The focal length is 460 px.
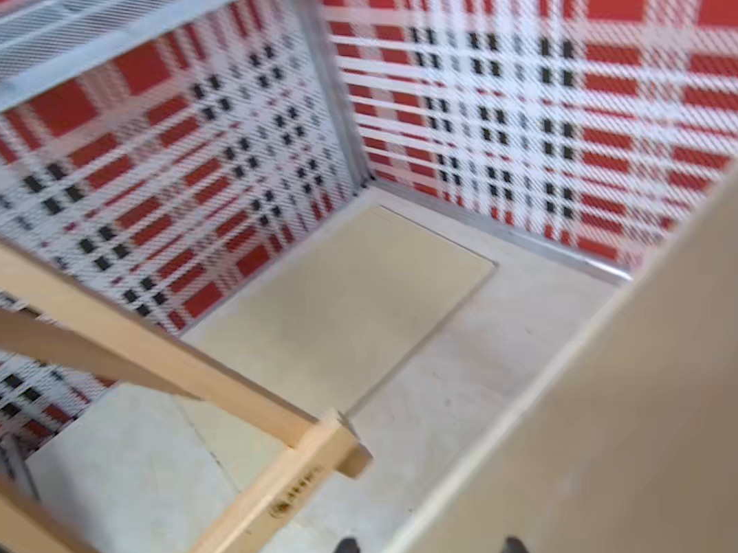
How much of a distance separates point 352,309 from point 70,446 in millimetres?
443

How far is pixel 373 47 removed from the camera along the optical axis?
790 mm

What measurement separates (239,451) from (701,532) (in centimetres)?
50.9

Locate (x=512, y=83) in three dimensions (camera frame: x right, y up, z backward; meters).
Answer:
(0.203, 0.248, -0.640)

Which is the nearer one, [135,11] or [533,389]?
[533,389]

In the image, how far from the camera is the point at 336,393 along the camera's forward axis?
0.630 meters

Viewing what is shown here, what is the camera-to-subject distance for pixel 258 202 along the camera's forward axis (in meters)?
0.913

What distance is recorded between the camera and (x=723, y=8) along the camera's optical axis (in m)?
0.413

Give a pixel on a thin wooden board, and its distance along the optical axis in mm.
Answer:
(647, 436), 234 mm

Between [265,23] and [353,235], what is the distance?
352 millimetres

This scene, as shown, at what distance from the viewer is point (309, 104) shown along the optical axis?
0.914 metres

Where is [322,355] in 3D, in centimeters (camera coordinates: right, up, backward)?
(-6.3, -11.0, -68.3)

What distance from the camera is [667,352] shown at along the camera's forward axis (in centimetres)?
23.8

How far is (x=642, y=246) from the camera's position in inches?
25.15

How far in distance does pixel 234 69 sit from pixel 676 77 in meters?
0.645

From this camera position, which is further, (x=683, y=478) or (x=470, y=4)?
(x=470, y=4)

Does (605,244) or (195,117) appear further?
(195,117)

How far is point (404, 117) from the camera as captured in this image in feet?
2.782
